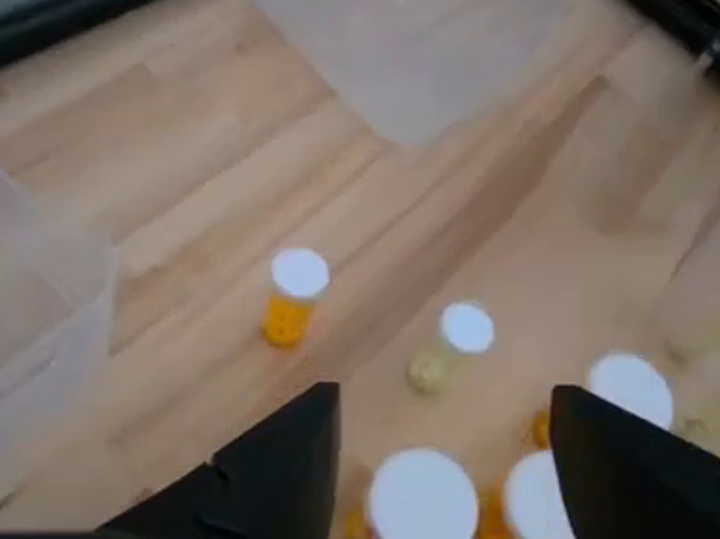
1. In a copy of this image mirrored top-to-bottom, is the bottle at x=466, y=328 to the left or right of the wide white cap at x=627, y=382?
left
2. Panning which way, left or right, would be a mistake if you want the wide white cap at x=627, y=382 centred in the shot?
left
